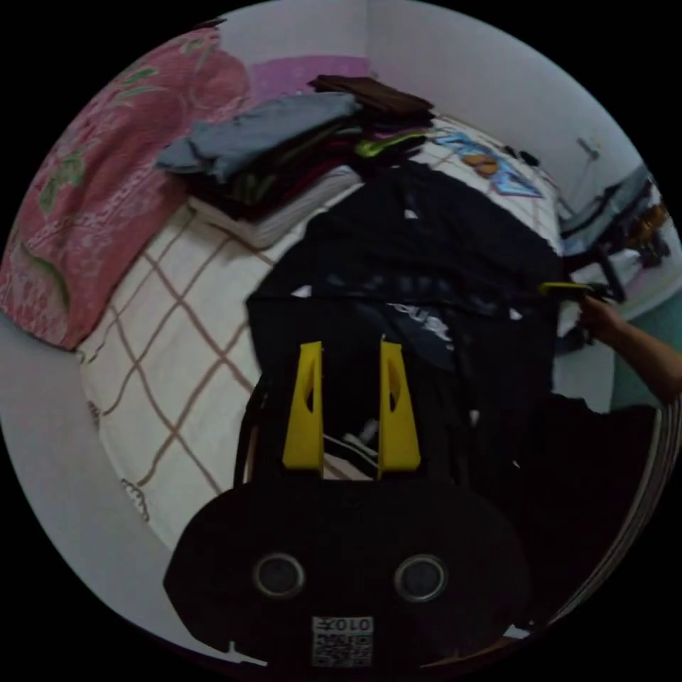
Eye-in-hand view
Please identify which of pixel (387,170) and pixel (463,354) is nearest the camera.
pixel (463,354)
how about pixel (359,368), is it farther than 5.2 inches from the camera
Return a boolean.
true
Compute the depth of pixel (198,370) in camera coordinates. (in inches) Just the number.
13.1
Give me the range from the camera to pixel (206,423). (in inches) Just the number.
12.1
